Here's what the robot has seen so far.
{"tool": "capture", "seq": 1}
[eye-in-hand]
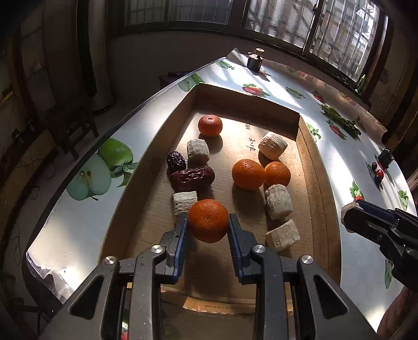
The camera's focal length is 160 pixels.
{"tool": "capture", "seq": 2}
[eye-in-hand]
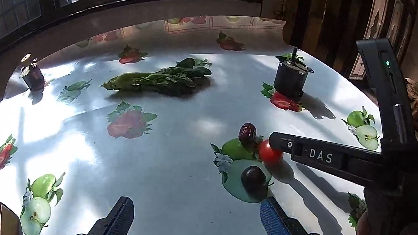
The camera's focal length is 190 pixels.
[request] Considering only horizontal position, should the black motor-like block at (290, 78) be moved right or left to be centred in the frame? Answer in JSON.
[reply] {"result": "left"}
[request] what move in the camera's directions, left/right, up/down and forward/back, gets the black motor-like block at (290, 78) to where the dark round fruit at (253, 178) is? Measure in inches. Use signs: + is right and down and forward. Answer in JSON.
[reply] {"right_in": -4.2, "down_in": 5.9, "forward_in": -4.2}
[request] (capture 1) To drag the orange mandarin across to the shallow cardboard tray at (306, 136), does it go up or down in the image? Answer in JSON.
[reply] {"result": "up"}
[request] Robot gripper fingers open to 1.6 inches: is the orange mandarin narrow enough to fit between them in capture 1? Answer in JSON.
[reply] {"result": true}
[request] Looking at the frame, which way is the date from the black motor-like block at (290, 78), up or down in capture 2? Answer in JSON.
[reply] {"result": "down"}
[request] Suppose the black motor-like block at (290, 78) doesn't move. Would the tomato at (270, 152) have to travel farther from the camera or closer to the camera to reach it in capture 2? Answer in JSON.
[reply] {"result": "farther"}
